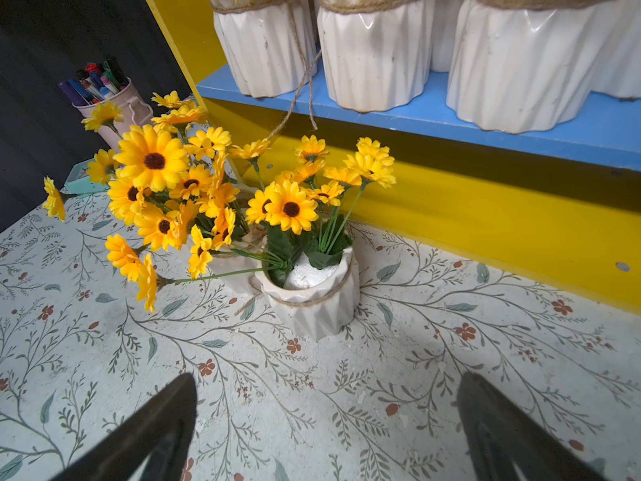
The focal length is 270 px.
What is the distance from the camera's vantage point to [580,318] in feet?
0.77

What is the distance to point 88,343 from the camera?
1.039 ft

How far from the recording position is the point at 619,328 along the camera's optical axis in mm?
224

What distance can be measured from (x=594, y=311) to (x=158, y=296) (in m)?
0.46

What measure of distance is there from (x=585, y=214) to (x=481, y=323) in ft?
0.55

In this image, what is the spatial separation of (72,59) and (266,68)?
54.0 centimetres

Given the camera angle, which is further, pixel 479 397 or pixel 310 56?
pixel 310 56

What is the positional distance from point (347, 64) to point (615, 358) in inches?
12.17

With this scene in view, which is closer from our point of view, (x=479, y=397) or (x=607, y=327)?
(x=479, y=397)

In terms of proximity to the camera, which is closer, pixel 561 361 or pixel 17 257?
pixel 561 361

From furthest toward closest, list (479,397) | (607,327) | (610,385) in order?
(607,327), (610,385), (479,397)

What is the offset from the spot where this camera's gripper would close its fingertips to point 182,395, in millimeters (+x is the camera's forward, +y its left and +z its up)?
(-7, 48, 3)

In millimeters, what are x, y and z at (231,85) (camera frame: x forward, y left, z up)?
(313, 102, 167)

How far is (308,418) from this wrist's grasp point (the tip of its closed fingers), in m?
0.16

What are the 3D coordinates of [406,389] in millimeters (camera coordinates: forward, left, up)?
(230, -74, -119)

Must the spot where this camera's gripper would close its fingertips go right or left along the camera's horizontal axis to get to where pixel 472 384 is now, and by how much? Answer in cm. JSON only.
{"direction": "right", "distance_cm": 4.6}

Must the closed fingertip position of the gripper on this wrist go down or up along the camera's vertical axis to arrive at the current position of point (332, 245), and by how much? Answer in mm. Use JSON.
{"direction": "up", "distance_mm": 46}

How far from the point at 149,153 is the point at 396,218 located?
256 millimetres

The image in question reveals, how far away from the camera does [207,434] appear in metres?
0.24

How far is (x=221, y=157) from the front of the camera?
20.4cm

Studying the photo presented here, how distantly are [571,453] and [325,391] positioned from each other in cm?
20.6

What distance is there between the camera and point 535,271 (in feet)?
0.84

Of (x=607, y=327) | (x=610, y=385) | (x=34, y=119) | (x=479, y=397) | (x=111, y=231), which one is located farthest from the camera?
(x=34, y=119)

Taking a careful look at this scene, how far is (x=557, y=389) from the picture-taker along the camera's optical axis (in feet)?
0.68

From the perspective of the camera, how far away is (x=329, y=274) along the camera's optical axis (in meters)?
0.23

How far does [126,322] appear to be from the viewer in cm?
32.4

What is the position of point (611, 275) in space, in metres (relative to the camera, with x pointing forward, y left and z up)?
(0.239, -0.271, -0.031)
